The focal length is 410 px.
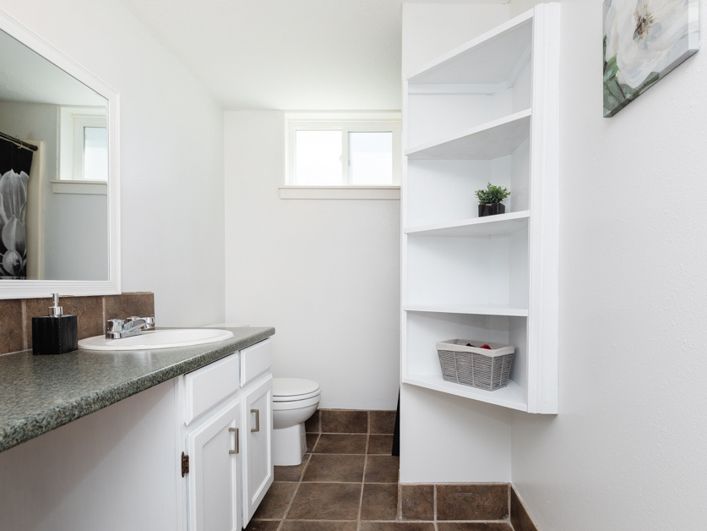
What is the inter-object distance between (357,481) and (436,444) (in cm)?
62

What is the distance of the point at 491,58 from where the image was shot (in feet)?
5.33

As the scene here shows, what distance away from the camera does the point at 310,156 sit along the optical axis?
10.5 ft

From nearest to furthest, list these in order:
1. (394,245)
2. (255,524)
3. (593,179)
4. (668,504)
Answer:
(668,504) → (593,179) → (255,524) → (394,245)

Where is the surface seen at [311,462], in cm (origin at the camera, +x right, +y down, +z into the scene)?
(-25, 119, 246)

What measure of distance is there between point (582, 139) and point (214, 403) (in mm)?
1443

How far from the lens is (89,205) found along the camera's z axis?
1654 millimetres

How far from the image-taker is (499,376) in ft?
5.26

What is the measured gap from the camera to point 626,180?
95 centimetres

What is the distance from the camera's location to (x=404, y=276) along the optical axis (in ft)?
5.99

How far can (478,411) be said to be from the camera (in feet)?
6.02

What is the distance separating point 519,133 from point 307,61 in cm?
141

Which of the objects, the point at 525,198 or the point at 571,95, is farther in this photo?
the point at 525,198

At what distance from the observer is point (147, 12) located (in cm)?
197

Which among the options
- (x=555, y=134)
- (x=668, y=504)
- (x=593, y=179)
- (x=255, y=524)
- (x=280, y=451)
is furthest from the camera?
(x=280, y=451)

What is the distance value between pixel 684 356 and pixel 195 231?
247cm

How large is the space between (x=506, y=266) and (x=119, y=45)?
6.53ft

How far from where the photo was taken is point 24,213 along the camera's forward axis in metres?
1.38

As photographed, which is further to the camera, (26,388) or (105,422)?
(105,422)

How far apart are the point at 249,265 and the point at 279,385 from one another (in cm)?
96

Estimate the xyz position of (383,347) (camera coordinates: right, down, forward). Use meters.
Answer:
(0.22, 0.60, 2.94)

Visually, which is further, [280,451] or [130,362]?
[280,451]

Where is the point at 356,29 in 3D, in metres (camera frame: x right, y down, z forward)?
(0.02, -1.19, 2.06)
